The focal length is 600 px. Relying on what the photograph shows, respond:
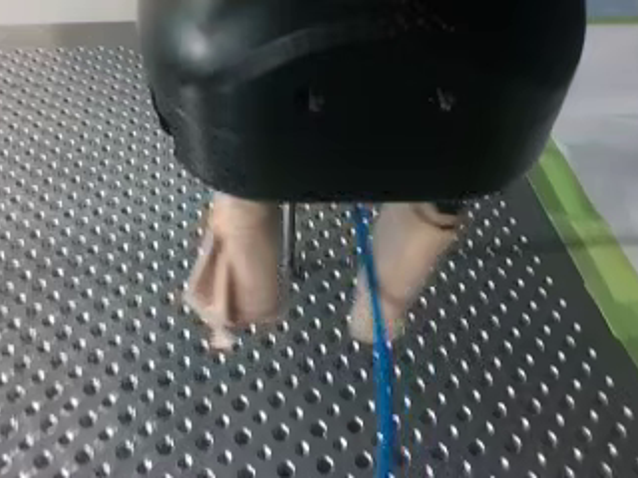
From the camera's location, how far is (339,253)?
1.374 ft

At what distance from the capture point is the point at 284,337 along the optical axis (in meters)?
0.361

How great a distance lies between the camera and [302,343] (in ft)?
1.205

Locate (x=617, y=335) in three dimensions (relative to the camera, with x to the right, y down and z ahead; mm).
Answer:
(183, 60, 380)

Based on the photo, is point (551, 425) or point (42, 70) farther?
point (42, 70)

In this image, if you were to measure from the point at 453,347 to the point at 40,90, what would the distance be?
437mm

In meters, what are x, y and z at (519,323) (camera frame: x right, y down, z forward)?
(0.126, 0.053, 0.386)

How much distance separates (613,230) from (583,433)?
185 mm

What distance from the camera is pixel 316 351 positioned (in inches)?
14.13

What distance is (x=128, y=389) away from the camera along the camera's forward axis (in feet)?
1.089

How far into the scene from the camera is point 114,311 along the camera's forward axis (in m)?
0.369

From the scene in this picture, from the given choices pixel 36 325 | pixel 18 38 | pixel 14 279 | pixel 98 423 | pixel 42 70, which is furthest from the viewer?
pixel 18 38

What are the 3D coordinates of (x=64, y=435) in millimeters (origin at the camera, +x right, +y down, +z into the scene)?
(-132, 102, 306)

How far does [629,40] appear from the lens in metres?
0.716

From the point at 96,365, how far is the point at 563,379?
26.7cm

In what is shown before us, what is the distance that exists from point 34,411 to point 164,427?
0.231 feet

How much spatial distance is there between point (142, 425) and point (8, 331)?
108mm

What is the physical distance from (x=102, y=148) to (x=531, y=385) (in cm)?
36.8

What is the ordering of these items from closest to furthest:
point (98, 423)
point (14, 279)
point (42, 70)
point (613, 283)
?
1. point (98, 423)
2. point (14, 279)
3. point (613, 283)
4. point (42, 70)

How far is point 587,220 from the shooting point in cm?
46.2

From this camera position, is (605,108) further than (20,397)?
Yes

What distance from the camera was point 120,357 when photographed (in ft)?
1.127

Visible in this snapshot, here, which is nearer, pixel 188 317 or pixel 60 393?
pixel 60 393
